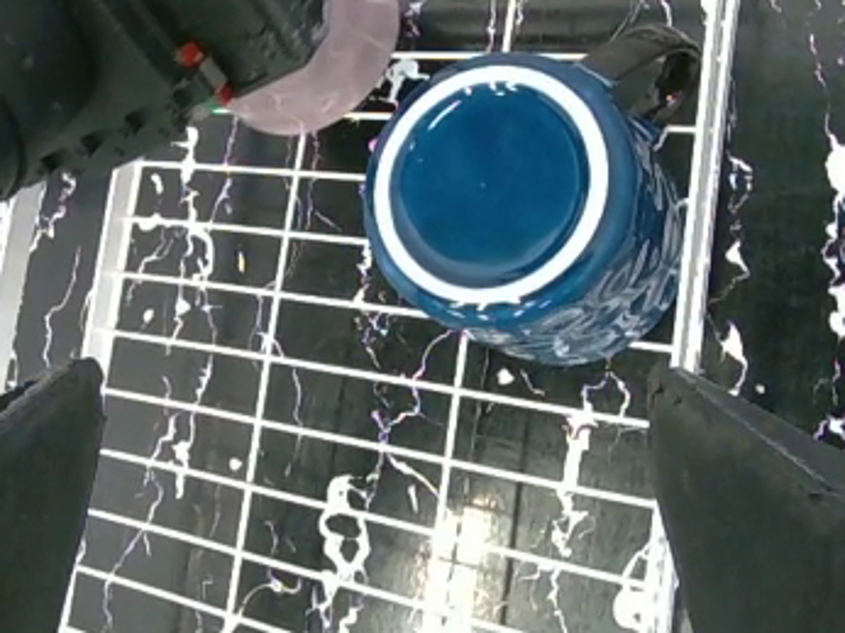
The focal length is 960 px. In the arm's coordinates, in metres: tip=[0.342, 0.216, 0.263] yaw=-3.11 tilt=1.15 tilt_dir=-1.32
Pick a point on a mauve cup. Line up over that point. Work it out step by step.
Mauve cup: at (301, 103)
Spot straight below the gripper: (661, 450)
Offset right in the picture ~ -0.112 m
Offset up in the picture ~ 0.133 m
Picture right, in the arm's axes = (cos(yaw), sin(yaw)) = (cos(-3.11), sin(-3.11)) = (-1.000, -0.032)
Picture up, in the arm's axes = (-sin(yaw), cos(yaw)) = (0.032, -1.000)
Move = offset right * picture right + offset up * picture up = -0.112 * (-1.000, -0.032) + 0.133 * (0.032, -1.000) = (0.116, -0.129) m
New position = tip + move = (0.342, 0.216) + (0.116, -0.129) = (0.458, 0.087) m
Distance to move = sqrt(0.116**2 + (-0.129)**2) = 0.173 m
Lined up before moving (within 0.02 m)? 0.173 >= 0.02, so no
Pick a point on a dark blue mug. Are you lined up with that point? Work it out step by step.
Dark blue mug: at (523, 218)
Spot straight below the gripper: (661, 450)
Offset right in the picture ~ -0.009 m
Offset up in the picture ~ 0.058 m
Picture right, in the arm's axes = (cos(yaw), sin(yaw)) = (cos(-3.11), sin(-3.11)) = (-1.000, -0.032)
Picture up, in the arm's axes = (-sin(yaw), cos(yaw)) = (0.032, -1.000)
Move = offset right * picture right + offset up * picture up = -0.009 * (-1.000, -0.032) + 0.058 * (0.032, -1.000) = (0.011, -0.058) m
New position = tip + move = (0.342, 0.216) + (0.011, -0.058) = (0.353, 0.158) m
Distance to move = sqrt(0.011**2 + (-0.058)**2) = 0.059 m
Lined up (within 0.02 m)? 0.059 >= 0.02, so no
